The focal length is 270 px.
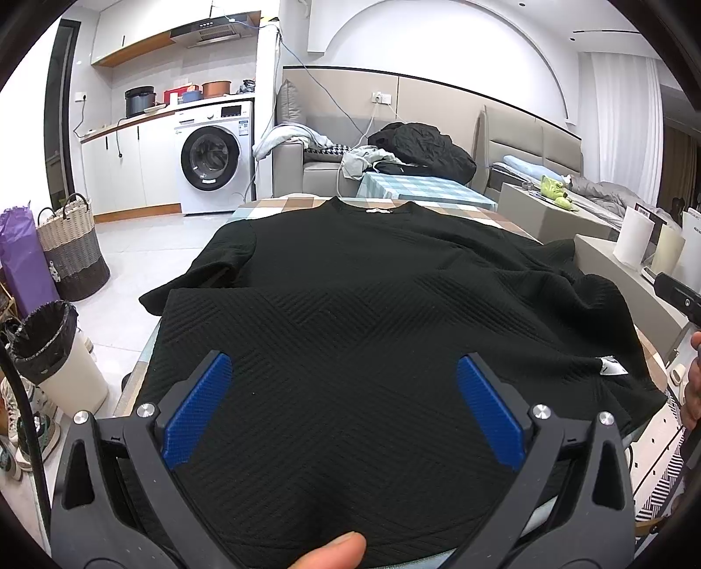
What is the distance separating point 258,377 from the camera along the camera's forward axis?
24.2 cm

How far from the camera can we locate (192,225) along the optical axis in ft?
6.149

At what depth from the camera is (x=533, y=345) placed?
282 mm

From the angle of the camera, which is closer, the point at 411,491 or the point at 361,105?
the point at 411,491

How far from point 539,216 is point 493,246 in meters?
0.508

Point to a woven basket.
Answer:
(72, 250)

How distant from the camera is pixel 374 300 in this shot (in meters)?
0.323

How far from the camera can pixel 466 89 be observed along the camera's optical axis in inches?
89.83

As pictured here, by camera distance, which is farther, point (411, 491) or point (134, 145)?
point (134, 145)

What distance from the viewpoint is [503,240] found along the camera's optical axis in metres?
0.581

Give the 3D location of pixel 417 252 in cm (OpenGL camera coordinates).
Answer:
(14.6, 4.2, -49.0)

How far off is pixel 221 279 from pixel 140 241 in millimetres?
1880

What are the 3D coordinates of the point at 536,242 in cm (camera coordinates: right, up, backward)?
(55.6, 9.3, -61.1)

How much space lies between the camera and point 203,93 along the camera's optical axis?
1.636 meters

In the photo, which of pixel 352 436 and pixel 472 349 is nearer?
pixel 352 436

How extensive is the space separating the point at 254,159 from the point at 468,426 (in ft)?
6.629

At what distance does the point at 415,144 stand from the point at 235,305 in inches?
78.71

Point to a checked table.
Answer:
(280, 206)

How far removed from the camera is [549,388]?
224 millimetres

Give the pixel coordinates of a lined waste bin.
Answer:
(52, 350)
